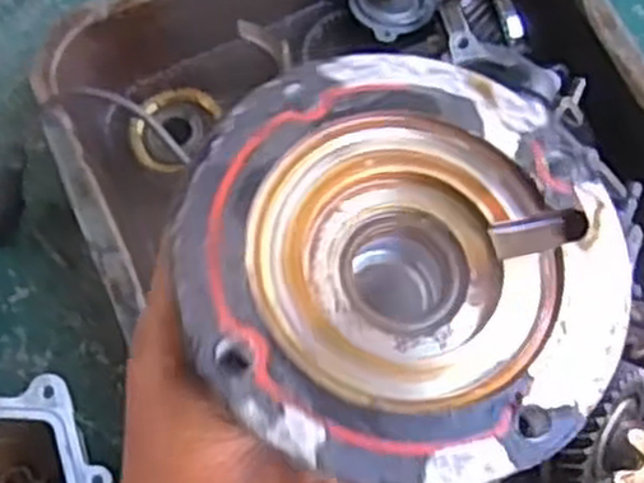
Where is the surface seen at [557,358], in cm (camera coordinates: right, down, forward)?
(5.8, 2.9, 22.9)

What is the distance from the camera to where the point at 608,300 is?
23.8cm

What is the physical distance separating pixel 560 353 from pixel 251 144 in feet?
0.30

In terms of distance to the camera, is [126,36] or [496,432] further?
[126,36]

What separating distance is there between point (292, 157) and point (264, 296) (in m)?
0.04

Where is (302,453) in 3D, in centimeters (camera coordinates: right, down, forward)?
(-0.4, 4.7, 21.1)

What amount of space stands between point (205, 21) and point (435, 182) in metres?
0.68

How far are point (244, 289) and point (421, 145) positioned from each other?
6.2cm

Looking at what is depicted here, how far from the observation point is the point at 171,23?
0.88 metres

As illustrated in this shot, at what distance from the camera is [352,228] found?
246 mm

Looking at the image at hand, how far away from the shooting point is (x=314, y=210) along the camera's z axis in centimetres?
24.3

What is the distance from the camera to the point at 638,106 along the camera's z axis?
716mm

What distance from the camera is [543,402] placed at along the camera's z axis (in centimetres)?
22.4

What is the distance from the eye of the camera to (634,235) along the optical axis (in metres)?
0.65

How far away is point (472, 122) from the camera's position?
252 mm

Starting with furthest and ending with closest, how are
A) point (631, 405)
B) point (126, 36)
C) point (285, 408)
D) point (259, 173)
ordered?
point (126, 36) → point (631, 405) → point (259, 173) → point (285, 408)

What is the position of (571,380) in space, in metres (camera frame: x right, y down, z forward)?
(0.060, 0.034, 0.226)

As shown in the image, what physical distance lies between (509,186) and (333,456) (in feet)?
0.28

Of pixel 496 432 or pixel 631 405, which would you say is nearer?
pixel 496 432

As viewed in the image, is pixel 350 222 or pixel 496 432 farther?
pixel 350 222

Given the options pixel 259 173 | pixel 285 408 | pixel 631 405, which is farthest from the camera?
pixel 631 405

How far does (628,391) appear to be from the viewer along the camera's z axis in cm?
56.6

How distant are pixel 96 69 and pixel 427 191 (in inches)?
25.89
